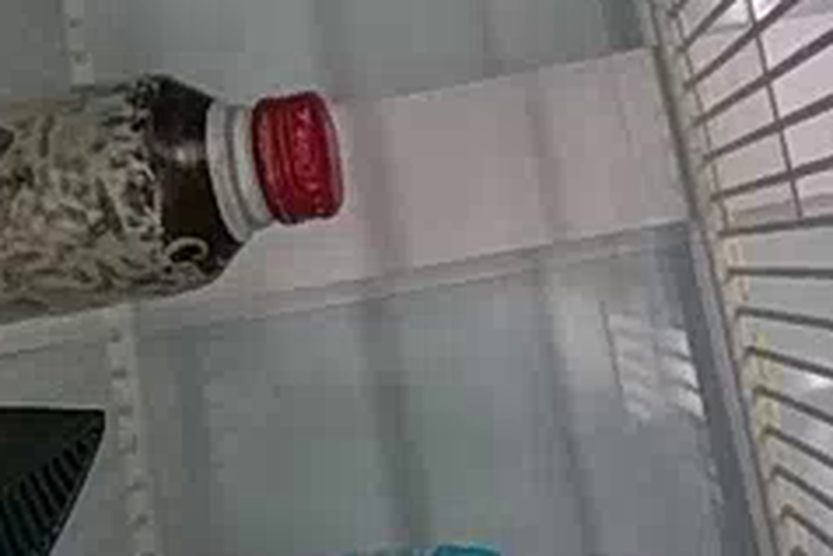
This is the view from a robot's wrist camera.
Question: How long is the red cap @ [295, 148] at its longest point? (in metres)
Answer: About 0.034 metres

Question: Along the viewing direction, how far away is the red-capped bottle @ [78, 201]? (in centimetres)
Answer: About 19.8 centimetres

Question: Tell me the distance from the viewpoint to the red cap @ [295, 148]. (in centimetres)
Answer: About 20.9 centimetres

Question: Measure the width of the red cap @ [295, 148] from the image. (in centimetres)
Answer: About 2.3 centimetres

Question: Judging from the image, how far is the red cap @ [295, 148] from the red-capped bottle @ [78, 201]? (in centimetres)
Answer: About 5.8 centimetres

